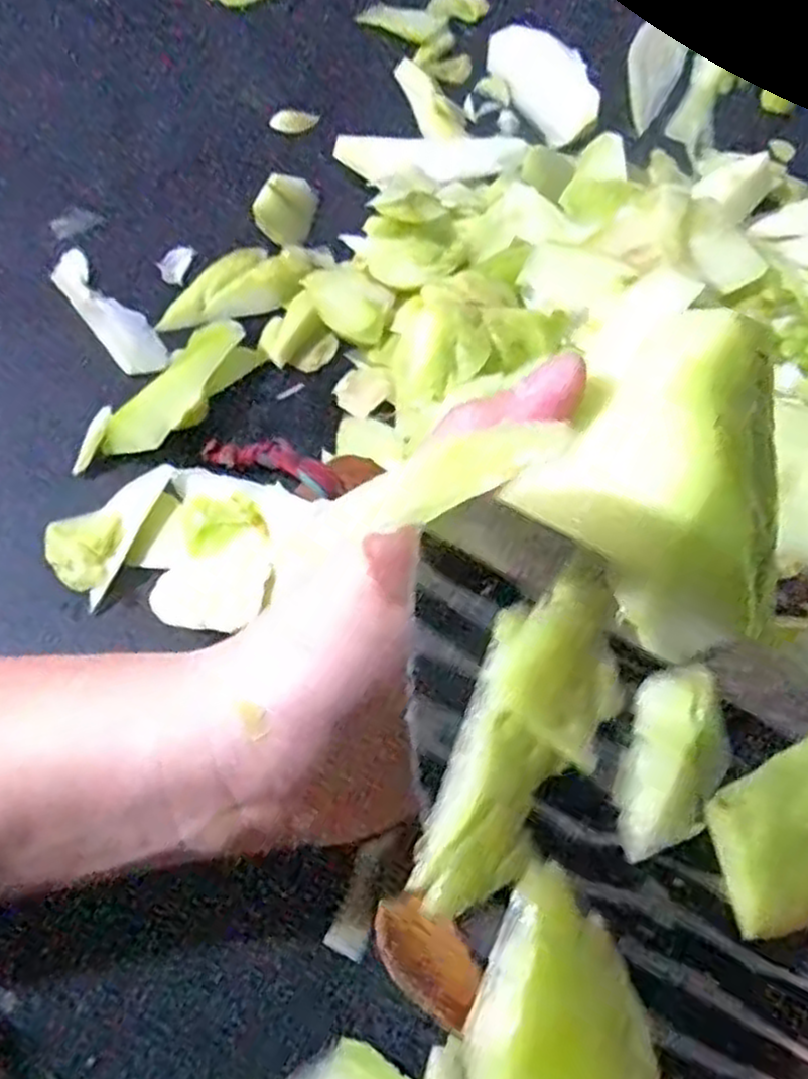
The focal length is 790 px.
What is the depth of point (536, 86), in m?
0.451
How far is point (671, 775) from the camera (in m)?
0.131
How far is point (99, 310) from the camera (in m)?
0.352
